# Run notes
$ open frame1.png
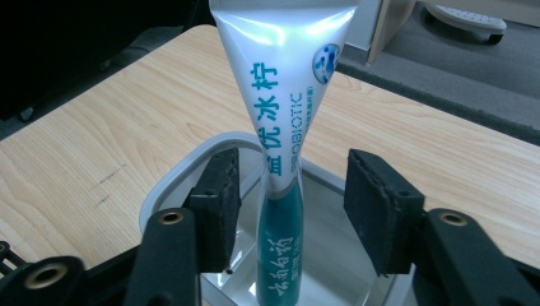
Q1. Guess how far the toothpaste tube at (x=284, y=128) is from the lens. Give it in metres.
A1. 0.08 metres

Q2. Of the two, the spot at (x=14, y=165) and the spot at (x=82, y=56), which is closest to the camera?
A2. The spot at (x=14, y=165)

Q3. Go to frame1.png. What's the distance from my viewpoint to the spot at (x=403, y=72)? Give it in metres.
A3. 1.30 metres

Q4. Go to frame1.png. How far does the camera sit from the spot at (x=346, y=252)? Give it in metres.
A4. 0.18 metres

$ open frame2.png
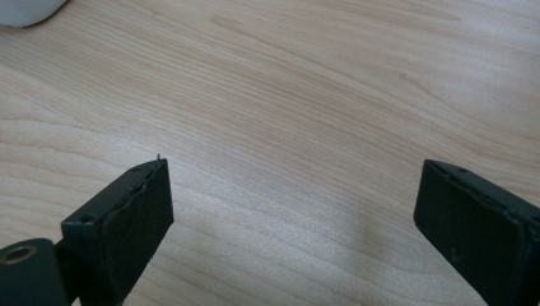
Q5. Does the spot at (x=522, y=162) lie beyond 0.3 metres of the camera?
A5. No

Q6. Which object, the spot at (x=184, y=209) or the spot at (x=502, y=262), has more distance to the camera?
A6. The spot at (x=184, y=209)

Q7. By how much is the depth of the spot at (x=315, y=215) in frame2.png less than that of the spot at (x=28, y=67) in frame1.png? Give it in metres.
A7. 1.01 metres

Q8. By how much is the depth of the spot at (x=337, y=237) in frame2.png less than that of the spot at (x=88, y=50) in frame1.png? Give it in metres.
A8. 1.17 metres

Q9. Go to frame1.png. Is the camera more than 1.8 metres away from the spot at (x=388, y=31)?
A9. No

